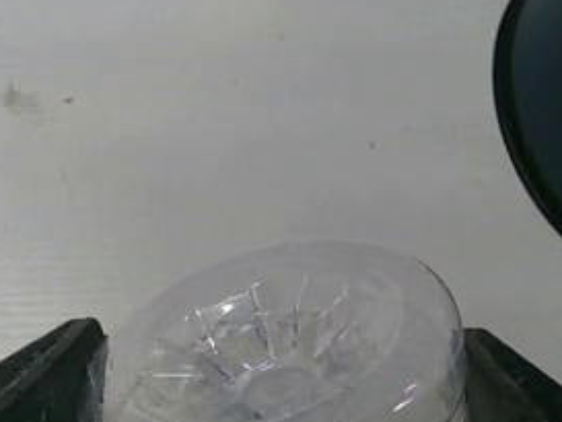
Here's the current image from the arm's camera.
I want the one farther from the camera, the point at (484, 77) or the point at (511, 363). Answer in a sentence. I think the point at (484, 77).
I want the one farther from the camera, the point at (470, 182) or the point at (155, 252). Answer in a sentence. I think the point at (470, 182).
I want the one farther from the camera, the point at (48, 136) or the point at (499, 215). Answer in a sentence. I think the point at (499, 215).
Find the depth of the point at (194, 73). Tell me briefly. Close to 418 mm.
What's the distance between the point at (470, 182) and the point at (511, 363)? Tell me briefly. approx 343 mm
